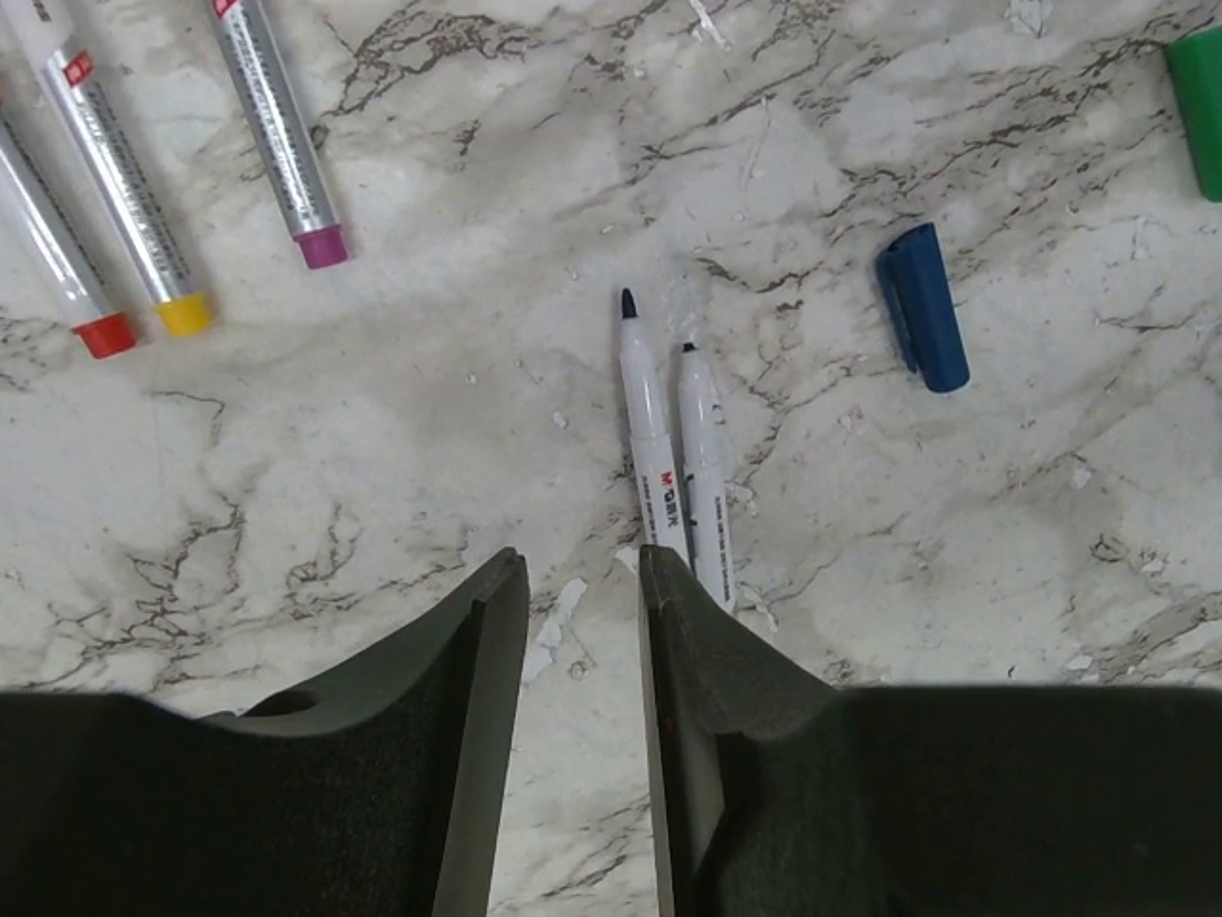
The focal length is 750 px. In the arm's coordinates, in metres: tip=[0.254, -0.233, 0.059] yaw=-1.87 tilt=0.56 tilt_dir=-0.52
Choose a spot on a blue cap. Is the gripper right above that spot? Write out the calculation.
Blue cap: pixel (909, 268)
Where the gripper would land: (563, 481)
Gap right in the picture ≈ 0.082 m
Gap up in the picture ≈ 0.053 m
Picture right, in the arm's axes = (cos(yaw), sin(yaw)) = (cos(-1.87), sin(-1.87)) = (-0.295, -0.956)
Picture up, in the arm's axes = (-sin(yaw), cos(yaw)) = (0.956, -0.295)
Move = gap right × picture right + gap up × picture up = 0.082 × (-0.295, -0.956) + 0.053 × (0.956, -0.295) = (0.026, -0.094) m
New position = tip + move = (0.254, -0.233) + (0.026, -0.094) = (0.280, -0.327) m
Distance to move = √(0.026² + (-0.094)²) = 0.098 m
Lined up (within 0.02 m)? 0.098 ≥ 0.02, so no
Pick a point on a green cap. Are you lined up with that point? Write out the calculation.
Green cap: pixel (1194, 58)
Where the gripper would land: (563, 481)
Gap right in the picture ≈ 0.146 m
Gap up in the picture ≈ 0.099 m
Picture right, in the arm's axes = (cos(yaw), sin(yaw)) = (cos(-1.87), sin(-1.87)) = (-0.295, -0.956)
Picture up, in the arm's axes = (-sin(yaw), cos(yaw)) = (0.956, -0.295)
Move = gap right × picture right + gap up × picture up = 0.146 × (-0.295, -0.956) + 0.099 × (0.956, -0.295) = (0.052, -0.169) m
New position = tip + move = (0.254, -0.233) + (0.052, -0.169) = (0.306, -0.402) m
Distance to move = √(0.052² + (-0.169)²) = 0.177 m
Lined up (within 0.02 m)? 0.177 ≥ 0.02, so no
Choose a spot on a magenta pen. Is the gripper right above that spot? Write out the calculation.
Magenta pen: pixel (243, 29)
Where the gripper would land: (563, 481)
Gap right in the picture ≈ -0.060 m
Gap up in the picture ≈ 0.100 m
Picture right, in the arm's axes = (cos(yaw), sin(yaw)) = (cos(-1.87), sin(-1.87)) = (-0.295, -0.956)
Picture up, in the arm's axes = (-sin(yaw), cos(yaw)) = (0.956, -0.295)
Move = gap right × picture right + gap up × picture up = -0.060 × (-0.295, -0.956) + 0.100 × (0.956, -0.295) = (0.113, 0.028) m
New position = tip + move = (0.254, -0.233) + (0.113, 0.028) = (0.367, -0.205) m
Distance to move = √(0.113² + 0.028²) = 0.116 m
Lined up (within 0.02 m)? 0.116 ≥ 0.02, so no
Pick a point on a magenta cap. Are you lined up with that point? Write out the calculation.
Magenta cap: pixel (325, 249)
Where the gripper would land: (563, 481)
Gap right in the picture ≈ -0.051 m
Gap up in the picture ≈ 0.059 m
Picture right, in the arm's axes = (cos(yaw), sin(yaw)) = (cos(-1.87), sin(-1.87)) = (-0.295, -0.956)
Picture up, in the arm's axes = (-sin(yaw), cos(yaw)) = (0.956, -0.295)
Move = gap right × picture right + gap up × picture up = -0.051 × (-0.295, -0.956) + 0.059 × (0.956, -0.295) = (0.071, 0.031) m
New position = tip + move = (0.254, -0.233) + (0.071, 0.031) = (0.325, -0.202) m
Distance to move = √(0.071² + 0.031²) = 0.077 m
Lined up (within 0.02 m)? 0.077 ≥ 0.02, so no
